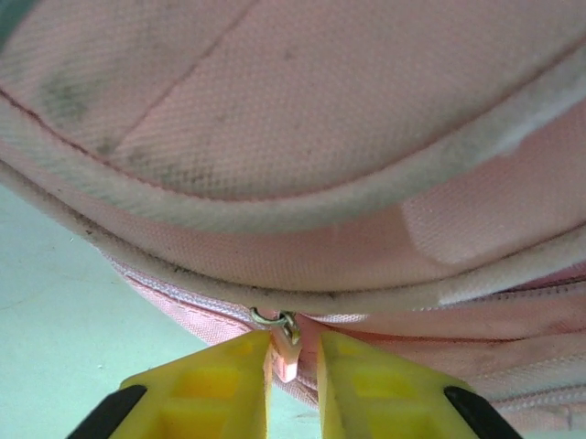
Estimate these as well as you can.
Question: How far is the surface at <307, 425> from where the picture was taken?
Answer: 16.0 cm

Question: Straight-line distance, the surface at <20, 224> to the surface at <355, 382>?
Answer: 19.0 cm

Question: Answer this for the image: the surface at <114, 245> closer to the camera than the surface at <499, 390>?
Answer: yep

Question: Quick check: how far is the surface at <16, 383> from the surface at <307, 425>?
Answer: 14.8 cm

